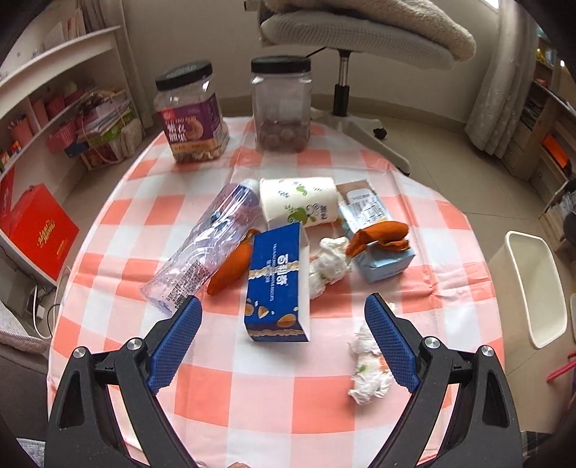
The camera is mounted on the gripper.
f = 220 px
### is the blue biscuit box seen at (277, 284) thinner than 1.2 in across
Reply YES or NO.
NO

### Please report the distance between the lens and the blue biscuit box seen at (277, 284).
18.1 cm

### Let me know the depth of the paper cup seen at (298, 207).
22.1 cm

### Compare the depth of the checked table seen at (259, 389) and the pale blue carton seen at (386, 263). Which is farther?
the pale blue carton

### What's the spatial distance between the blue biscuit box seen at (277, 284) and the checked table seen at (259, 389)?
9.7 cm

